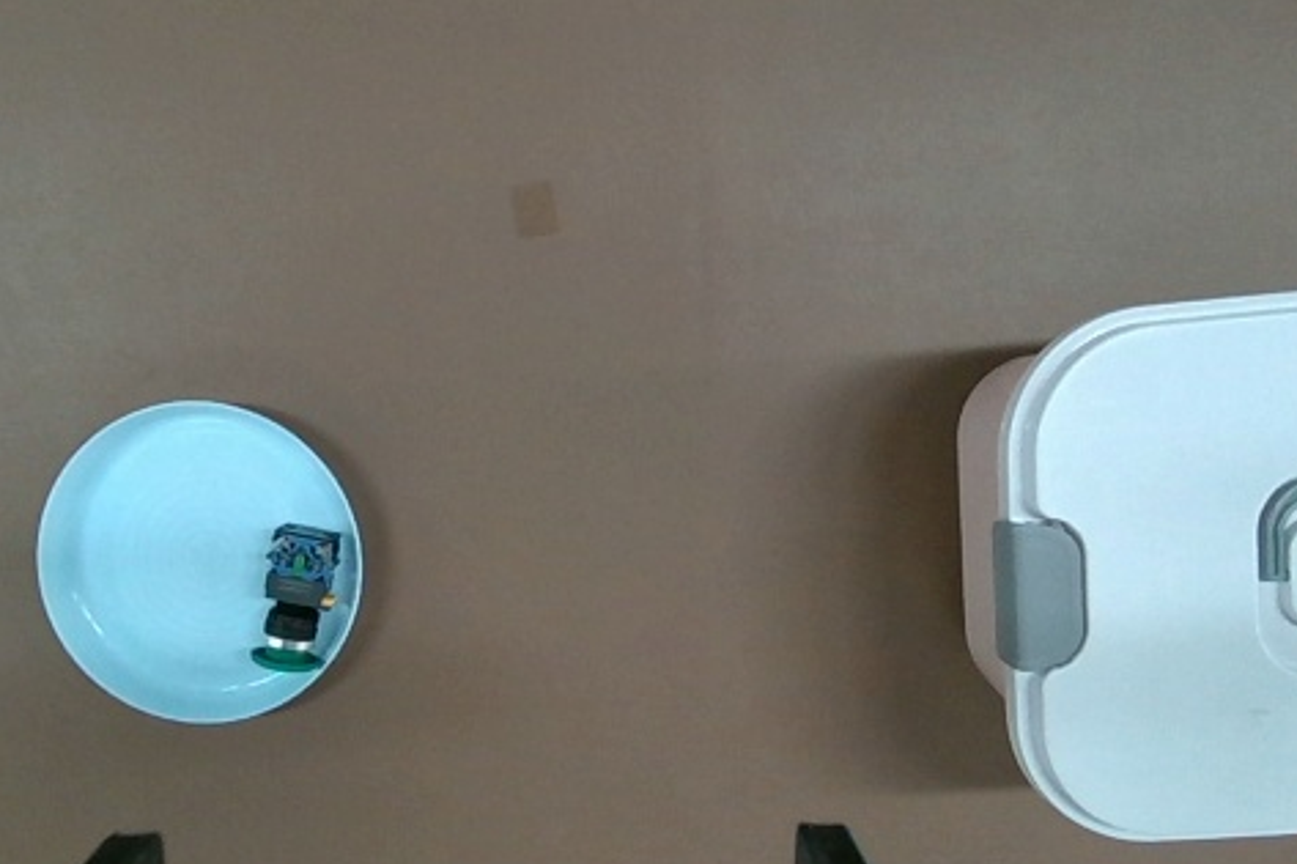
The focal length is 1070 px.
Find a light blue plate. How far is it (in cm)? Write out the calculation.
Pixel: (165, 508)
Endpoints: (39, 562), (360, 562)
Apparent size = 360 - 39 = 321 px
True size: about 18.3 cm
Depth = focal length * true size / apparent size = 1070 * 18.3 / 321 = 61.0 cm
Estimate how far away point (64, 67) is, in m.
0.590
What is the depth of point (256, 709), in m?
0.603
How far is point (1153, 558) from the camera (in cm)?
45.3
